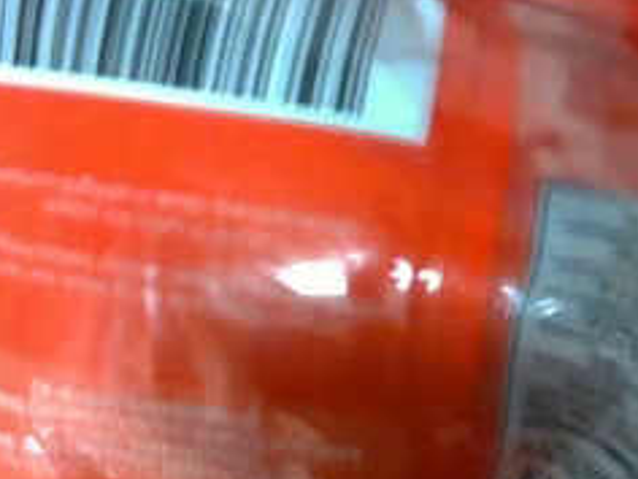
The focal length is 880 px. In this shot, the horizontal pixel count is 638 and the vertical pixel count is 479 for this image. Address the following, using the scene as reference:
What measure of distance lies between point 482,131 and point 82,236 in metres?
0.042

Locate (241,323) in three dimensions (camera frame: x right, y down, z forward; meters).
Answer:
(-0.007, 0.008, 0.088)

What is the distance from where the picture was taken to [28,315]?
3.70 inches

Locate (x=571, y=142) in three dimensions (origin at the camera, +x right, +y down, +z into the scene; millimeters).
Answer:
(25, -10, 88)

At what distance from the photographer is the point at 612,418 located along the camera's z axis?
8.2 cm

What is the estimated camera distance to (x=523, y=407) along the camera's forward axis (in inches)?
3.26

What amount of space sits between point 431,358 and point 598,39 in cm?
4.1

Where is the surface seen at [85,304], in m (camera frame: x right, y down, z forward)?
(-0.024, 0.007, 0.092)

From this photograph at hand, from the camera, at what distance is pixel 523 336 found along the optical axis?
82 millimetres

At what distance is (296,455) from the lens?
0.285 feet

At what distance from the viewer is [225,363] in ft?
0.289

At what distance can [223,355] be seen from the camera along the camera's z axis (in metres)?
0.088

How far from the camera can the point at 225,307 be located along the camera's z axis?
0.088 meters

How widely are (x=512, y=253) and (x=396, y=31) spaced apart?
0.085ft

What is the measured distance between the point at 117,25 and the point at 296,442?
1.82 inches

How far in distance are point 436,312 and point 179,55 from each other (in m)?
0.037

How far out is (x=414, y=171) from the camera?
86 millimetres

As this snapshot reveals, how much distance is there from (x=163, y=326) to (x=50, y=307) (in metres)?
0.013
